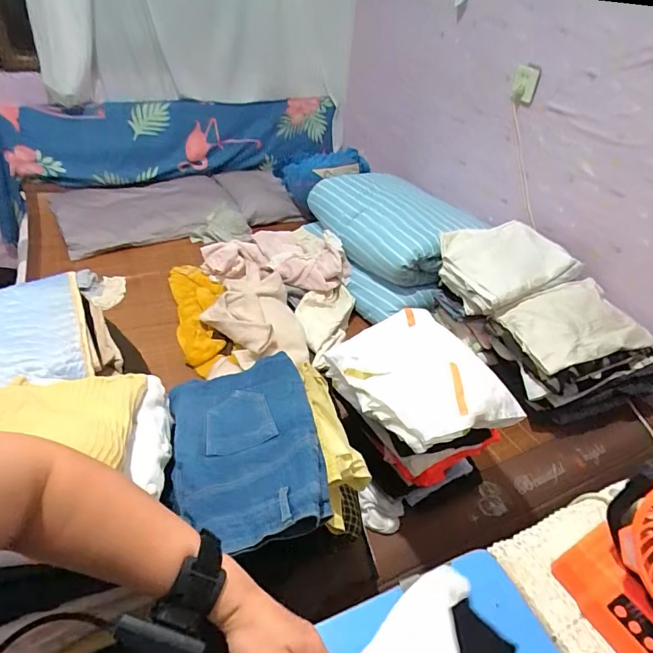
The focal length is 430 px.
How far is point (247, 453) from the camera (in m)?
0.575
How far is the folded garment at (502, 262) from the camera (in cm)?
121.0
